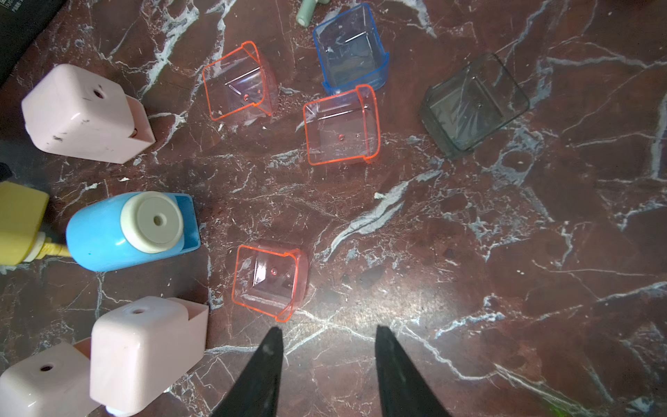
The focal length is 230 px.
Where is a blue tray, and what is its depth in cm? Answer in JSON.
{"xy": [351, 51], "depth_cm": 22.0}
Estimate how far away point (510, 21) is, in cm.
19.1
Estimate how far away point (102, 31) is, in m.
0.29
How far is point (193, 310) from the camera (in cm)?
24.1
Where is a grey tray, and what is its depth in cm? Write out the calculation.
Pixel: (473, 103)
Edge pixels: (452, 76), (491, 134)
Size in pixels = √((491 - 452)² + (134 - 76)²) = 70 px
True size ≈ 5.6 cm
Depth = focal length · true size / size in pixels = 230 · 5.6 / 70 = 18.4 cm
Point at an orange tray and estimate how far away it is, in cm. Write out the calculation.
Pixel: (269, 279)
Edge pixels: (266, 314), (273, 250)
Size in pixels = √((273 - 266)² + (314 - 250)²) = 64 px
True size ≈ 6.2 cm
Depth = focal length · true size / size in pixels = 230 · 6.2 / 64 = 22.3 cm
